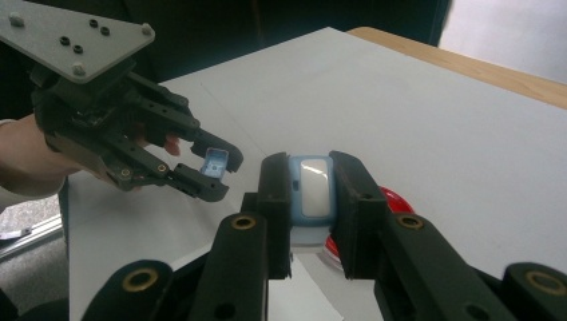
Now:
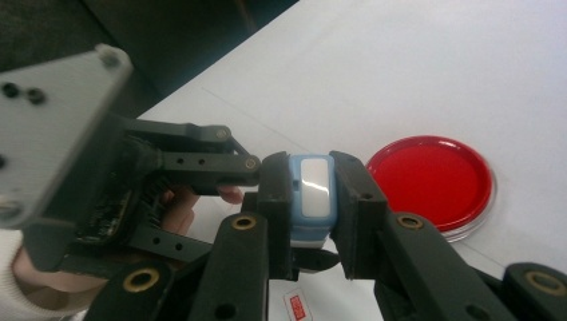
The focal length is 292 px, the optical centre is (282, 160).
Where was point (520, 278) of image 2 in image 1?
on the gripper
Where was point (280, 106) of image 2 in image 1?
[267, 123]
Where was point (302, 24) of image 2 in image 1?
[308, 56]
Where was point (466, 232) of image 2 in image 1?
hidden
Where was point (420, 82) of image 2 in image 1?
[389, 139]
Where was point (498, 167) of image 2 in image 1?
hidden
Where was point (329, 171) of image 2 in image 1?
moved
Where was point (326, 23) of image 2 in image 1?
[329, 62]
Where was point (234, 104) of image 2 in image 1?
[226, 108]
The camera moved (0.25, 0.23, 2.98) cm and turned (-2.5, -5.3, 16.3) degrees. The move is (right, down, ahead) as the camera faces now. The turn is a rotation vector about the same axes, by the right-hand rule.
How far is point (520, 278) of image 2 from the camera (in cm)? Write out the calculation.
In image 1: it moves with the camera, so can't triangulate
Estimated depth: about 5.5 cm
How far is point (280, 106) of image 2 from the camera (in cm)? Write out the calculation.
In image 1: (267, 123)
Lens distortion: small
Corrected for the turn = (267, 123) rotated by (2.5, 5.3, -16.3) degrees = (282, 112)
Disparity in y = 112 - 106 = 6 px, too small to triangulate
Estimated depth: about 33.0 cm
